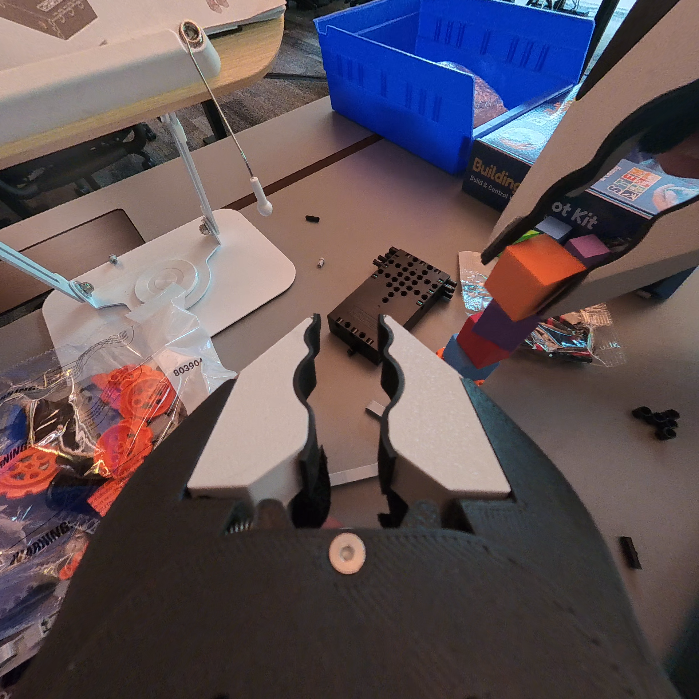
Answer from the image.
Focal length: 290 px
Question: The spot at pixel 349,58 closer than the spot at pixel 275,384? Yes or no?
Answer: No

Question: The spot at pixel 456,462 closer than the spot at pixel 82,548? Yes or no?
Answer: Yes

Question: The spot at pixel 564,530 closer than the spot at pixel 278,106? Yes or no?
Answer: Yes

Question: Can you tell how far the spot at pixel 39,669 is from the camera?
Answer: 4.1 cm

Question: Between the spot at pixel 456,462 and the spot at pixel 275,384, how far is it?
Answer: 5.5 cm

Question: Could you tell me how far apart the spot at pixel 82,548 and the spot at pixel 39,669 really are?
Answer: 19.9 cm

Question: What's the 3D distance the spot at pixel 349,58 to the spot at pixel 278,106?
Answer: 223.7 cm

